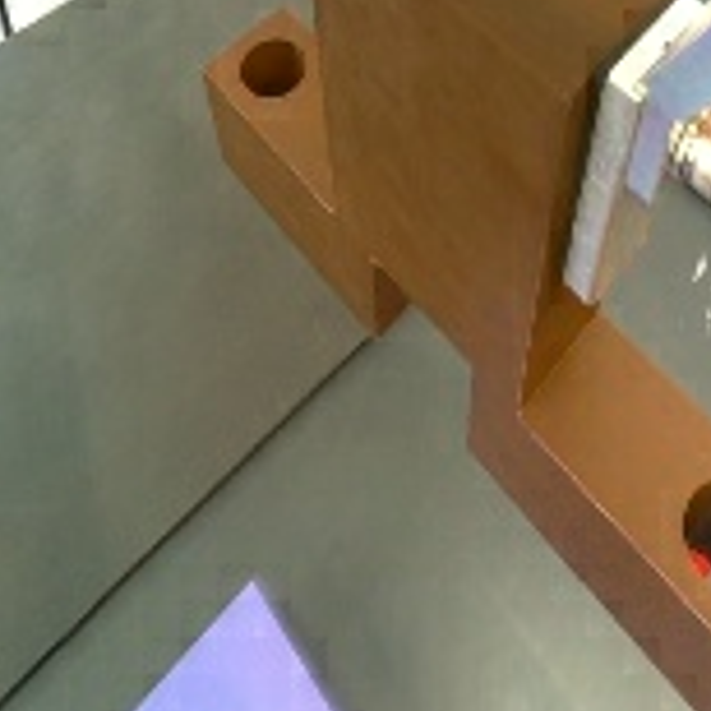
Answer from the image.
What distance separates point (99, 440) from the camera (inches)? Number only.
15
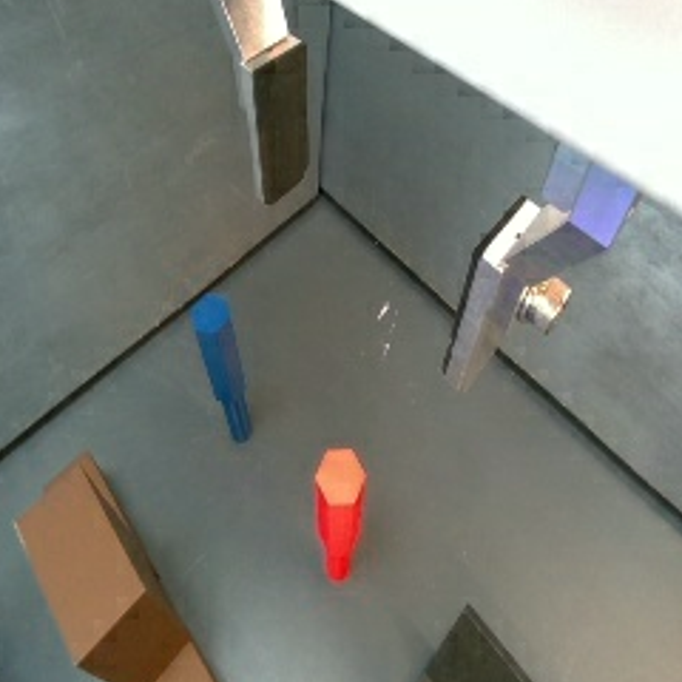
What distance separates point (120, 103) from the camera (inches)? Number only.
13
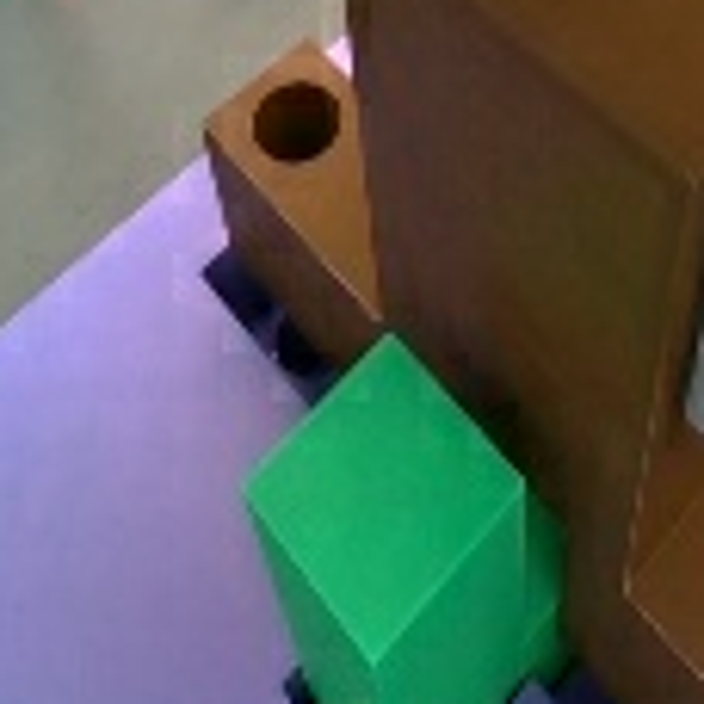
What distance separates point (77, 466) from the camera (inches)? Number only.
9
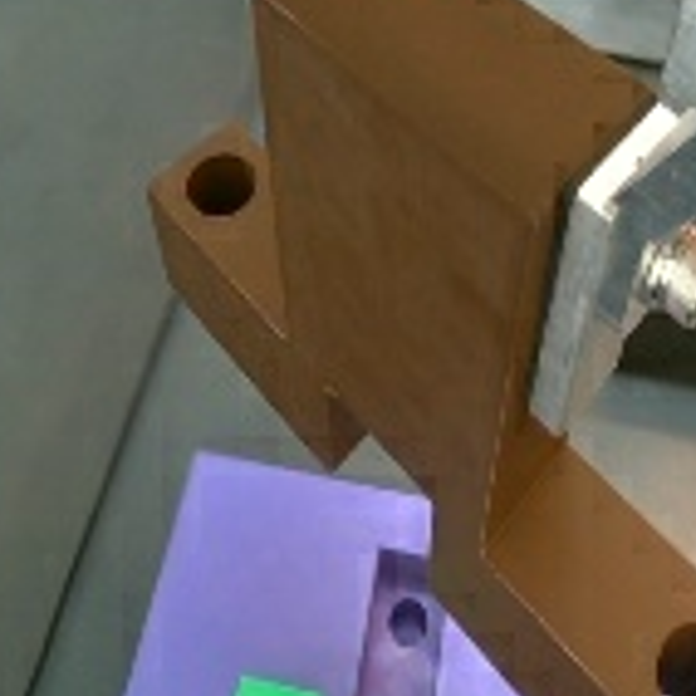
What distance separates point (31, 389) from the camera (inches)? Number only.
17
